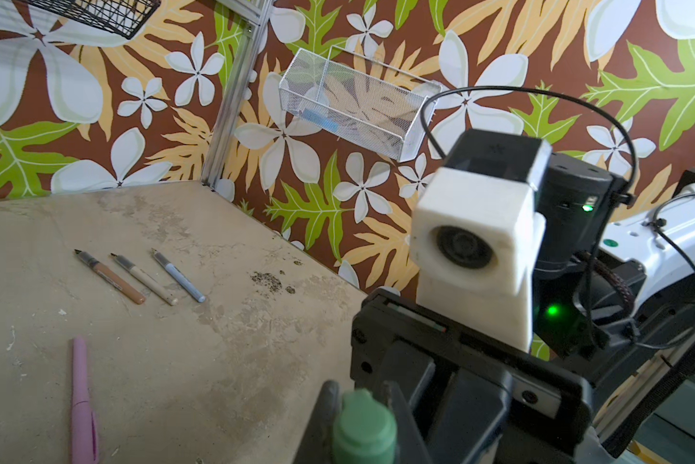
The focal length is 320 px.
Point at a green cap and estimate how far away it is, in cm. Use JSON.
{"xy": [365, 421], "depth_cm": 6.4}
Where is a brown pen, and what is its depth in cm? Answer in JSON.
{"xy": [102, 271], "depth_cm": 42.5}
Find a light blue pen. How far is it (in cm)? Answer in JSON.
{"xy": [169, 266], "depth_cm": 48.8}
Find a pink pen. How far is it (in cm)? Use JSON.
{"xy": [83, 416], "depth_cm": 28.1}
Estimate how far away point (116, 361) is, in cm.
34.4
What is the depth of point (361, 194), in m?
0.735
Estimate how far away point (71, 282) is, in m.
0.398
